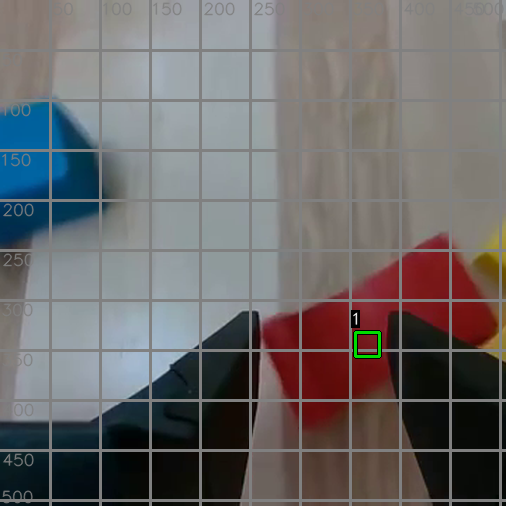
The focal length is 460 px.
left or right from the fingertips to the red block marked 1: right
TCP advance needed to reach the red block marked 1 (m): 0.021
